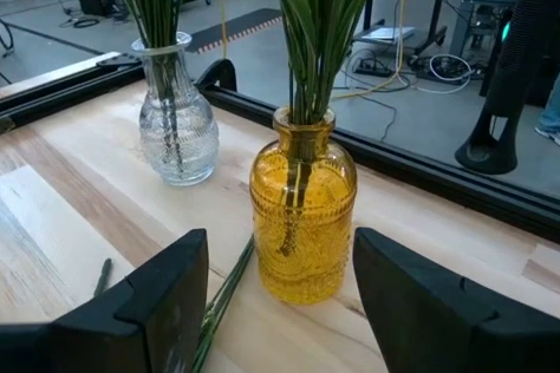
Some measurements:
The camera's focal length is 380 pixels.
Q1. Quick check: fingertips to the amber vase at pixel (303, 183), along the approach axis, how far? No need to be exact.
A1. 10 cm

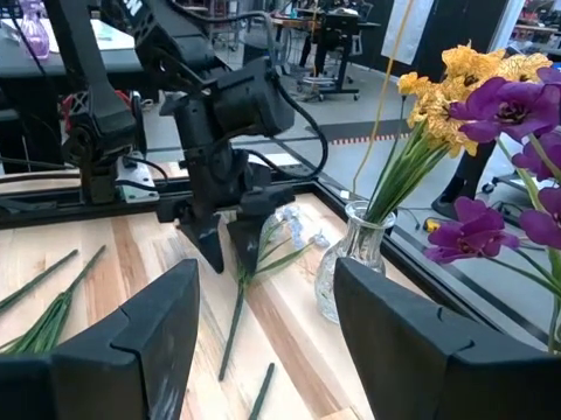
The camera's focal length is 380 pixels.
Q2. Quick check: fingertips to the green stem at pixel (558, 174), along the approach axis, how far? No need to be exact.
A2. 5 cm

